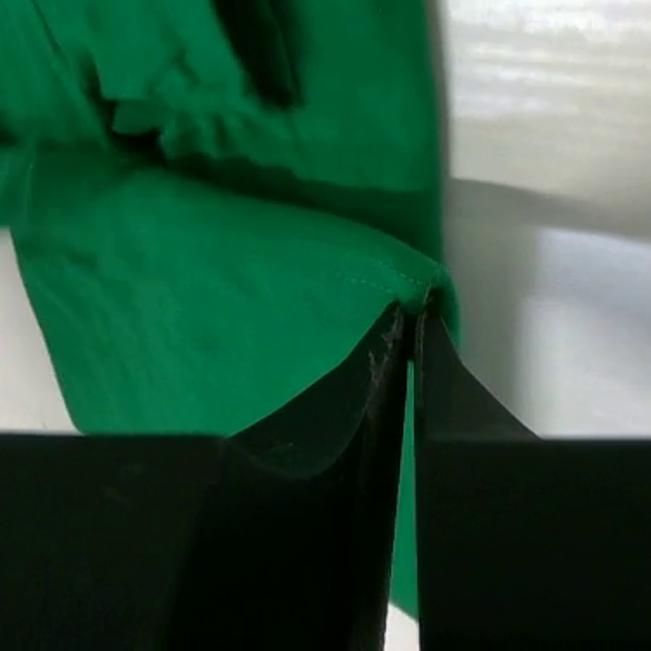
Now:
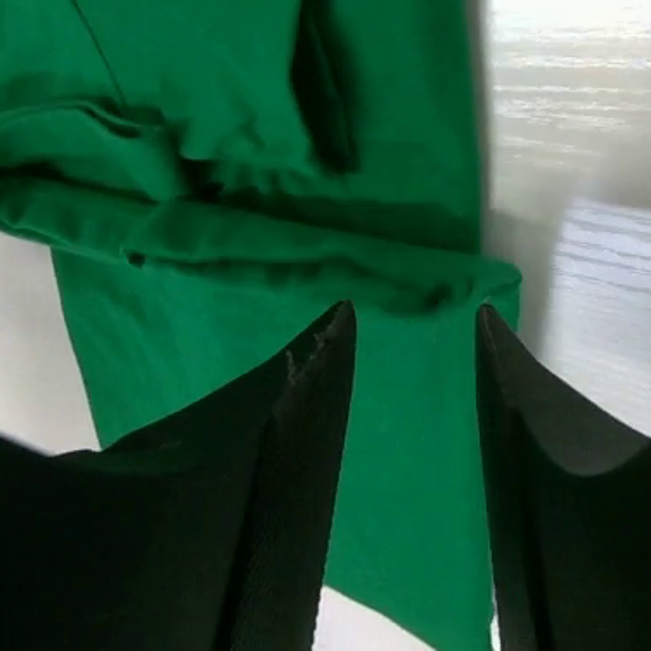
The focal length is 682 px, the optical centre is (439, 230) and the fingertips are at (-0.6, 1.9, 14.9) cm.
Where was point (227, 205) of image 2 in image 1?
[177, 171]
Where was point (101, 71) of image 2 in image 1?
[27, 8]
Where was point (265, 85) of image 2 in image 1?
[189, 5]
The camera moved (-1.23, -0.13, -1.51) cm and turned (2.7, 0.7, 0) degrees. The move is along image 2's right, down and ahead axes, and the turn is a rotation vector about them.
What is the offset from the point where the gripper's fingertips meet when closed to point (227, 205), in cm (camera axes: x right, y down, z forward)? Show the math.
In image 1: (177, 171)
Lens distortion: small
With the camera's turn undone = (177, 171) rotated by (-2.7, -0.7, 0) degrees = (168, 203)
Parallax in x = 168 - 227 = -59 px
Pixels from centre = 168 - 439 = -271 px
Depth = (focal length * move right - pixels from centre * move ahead) / parallax = (682 * (-1.23) - (-271) * (-1.51)) / (-59) = (-838.86 - 409.21) / (-59) = -1248.07 / (-59) = 21.2 cm
Right of the camera = (x - centre x) * depth / focal length = (227 - 439) * 21.2 / 682 = -6.6 cm
Down from the camera = (y - centre y) * depth / focal length = (205 - 230) * 21.2 / 682 = -0.8 cm
Offset = (right, down, depth) - fingertips = (-6.6, -0.8, 21.2) - (-0.6, 1.9, 14.9) = (-6.0, -2.7, 6.3) cm
Is that point where the fingertips would close? no
